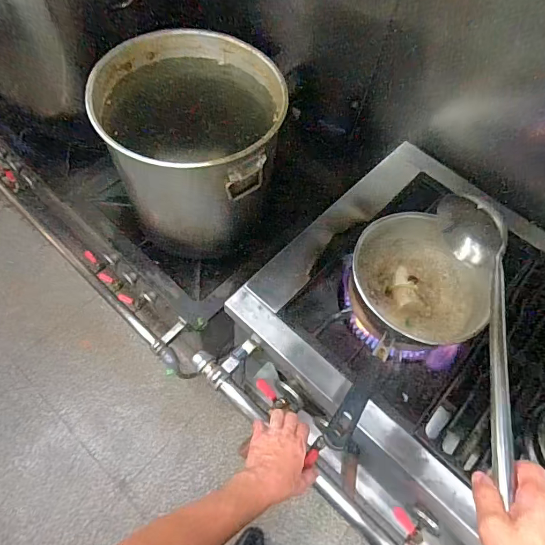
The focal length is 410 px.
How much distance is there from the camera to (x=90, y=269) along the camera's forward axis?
3.932ft

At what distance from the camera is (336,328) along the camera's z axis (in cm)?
72.8

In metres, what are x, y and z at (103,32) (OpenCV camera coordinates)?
(-0.480, -0.679, 1.151)

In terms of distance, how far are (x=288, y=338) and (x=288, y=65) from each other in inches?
33.20

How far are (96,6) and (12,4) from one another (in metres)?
0.202

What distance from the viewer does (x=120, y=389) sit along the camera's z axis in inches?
54.06

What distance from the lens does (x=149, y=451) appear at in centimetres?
130.7

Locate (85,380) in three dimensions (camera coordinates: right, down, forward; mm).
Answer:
(-650, 373, 1408)

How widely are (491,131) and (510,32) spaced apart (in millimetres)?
213

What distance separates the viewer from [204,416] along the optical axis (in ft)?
4.438

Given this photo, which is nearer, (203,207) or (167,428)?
(203,207)

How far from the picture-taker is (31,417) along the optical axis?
133.9 centimetres

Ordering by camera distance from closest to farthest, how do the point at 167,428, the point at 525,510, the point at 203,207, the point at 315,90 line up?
the point at 525,510, the point at 203,207, the point at 315,90, the point at 167,428

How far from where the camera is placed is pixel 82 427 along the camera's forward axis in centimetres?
132.6

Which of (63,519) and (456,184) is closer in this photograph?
(456,184)

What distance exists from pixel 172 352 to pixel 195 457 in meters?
0.415

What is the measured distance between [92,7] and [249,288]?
0.946 meters

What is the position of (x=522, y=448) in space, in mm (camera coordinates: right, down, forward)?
(382, 269, 620)

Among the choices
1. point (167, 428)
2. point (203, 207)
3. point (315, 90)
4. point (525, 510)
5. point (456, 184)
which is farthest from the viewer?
point (167, 428)

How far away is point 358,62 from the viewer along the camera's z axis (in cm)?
112.2

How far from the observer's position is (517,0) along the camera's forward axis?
88.7 centimetres

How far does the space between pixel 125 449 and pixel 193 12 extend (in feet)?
4.339

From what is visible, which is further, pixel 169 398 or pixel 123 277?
pixel 169 398
